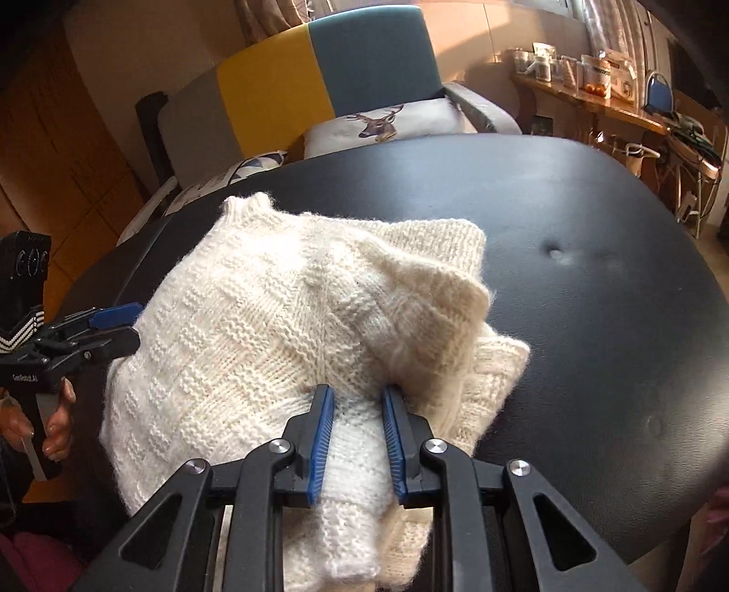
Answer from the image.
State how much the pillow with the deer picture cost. The photo doesn't show what the deer pillow cost, so I can't tell.
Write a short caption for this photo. A gripper pinches a folded cream knit garment on a dark, rounded surface.
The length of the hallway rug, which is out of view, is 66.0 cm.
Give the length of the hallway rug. The hallway rug is 66.0 cm long.
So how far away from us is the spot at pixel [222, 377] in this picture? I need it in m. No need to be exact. The depth is 0.13 m.
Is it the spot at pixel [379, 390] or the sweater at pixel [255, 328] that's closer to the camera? the spot at pixel [379, 390]
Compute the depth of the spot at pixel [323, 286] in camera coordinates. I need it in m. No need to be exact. That's 0.14 m.
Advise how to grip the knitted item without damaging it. Pinch gently, avoid snagging the yarn.
